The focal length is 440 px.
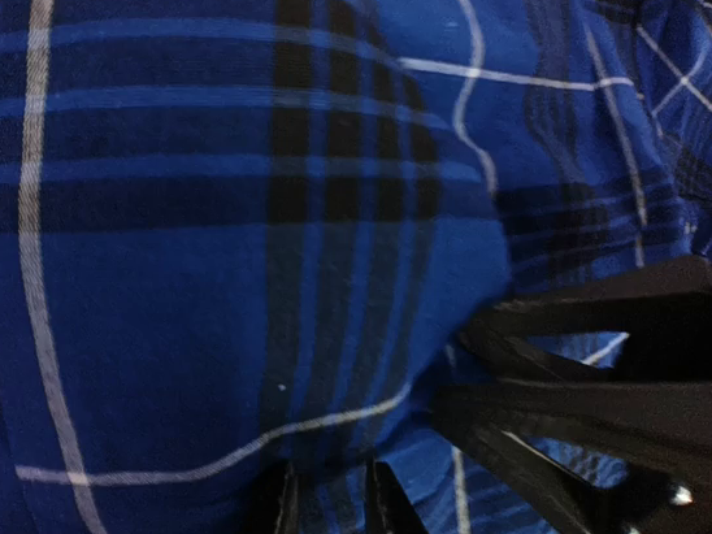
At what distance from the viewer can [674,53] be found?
0.604 ft

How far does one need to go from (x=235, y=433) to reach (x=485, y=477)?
0.090 meters

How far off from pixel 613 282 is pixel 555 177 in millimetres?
48

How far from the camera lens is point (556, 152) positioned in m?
0.146

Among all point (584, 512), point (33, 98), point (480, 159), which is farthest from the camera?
point (480, 159)

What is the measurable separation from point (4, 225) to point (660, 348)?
0.163 meters

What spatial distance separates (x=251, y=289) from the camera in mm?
84

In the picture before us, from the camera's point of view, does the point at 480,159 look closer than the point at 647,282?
No

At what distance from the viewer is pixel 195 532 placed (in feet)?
0.264

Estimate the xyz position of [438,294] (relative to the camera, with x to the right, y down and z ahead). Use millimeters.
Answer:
(22, 7, 118)

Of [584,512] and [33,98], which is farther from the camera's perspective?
[584,512]

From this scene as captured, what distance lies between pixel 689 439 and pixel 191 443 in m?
0.098

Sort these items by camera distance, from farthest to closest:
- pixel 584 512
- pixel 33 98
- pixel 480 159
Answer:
pixel 480 159, pixel 584 512, pixel 33 98

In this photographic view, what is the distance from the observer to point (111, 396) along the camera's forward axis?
0.071 meters

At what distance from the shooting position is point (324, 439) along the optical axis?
0.312 ft

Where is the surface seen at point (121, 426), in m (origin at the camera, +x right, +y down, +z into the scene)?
(-0.044, 0.031, 0.072)

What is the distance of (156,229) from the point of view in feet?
0.243

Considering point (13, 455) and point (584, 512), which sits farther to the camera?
point (584, 512)

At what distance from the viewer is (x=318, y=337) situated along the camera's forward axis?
9.3cm

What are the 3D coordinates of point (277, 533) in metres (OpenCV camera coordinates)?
(-0.013, 0.045, 0.065)

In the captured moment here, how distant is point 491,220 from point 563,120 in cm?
5.9

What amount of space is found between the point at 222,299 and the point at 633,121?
0.601 feet

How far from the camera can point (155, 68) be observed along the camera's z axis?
0.241 ft
